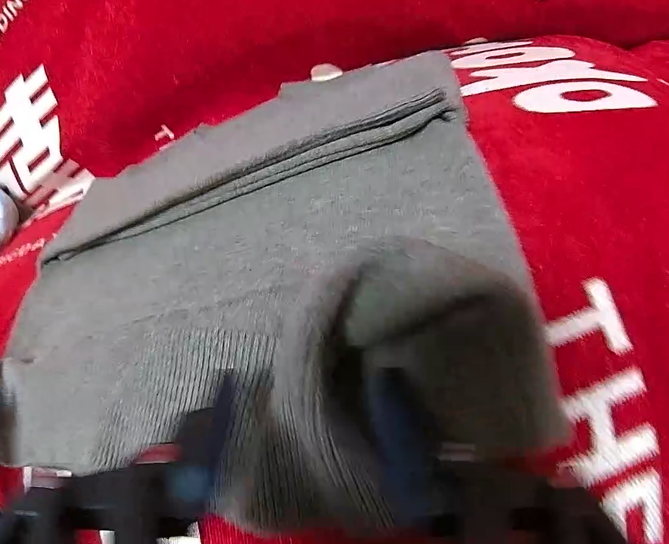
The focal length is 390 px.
I want to know how far the spot at pixel (175, 109) is from the camera. I need it in millimetres. A rough figure will do.
468 millimetres

Let me check the distance from the spot at pixel (5, 279) to the spot at pixel (175, 109). I need it in millimetres. A rough figure will do.
375 millimetres

Tell me how far it is between the spot at pixel (86, 440) and the spot at pixel (305, 123). I need it in millimetres. A rough figure will do.
256 millimetres

depth from camera for the spot at pixel (86, 440)
I need it in millimetres. A rough figure will do.
152 millimetres

What depth does the camera see the spot at pixel (564, 81) at (millimetres)? A rough figure will do.
246 millimetres

Is the spot at pixel (312, 75) less than 320 millimetres away from where the picture was taken?
no

How far into the scene is the spot at pixel (305, 123), counting from the camera (millimetres)? A rough figure will do.
278 millimetres

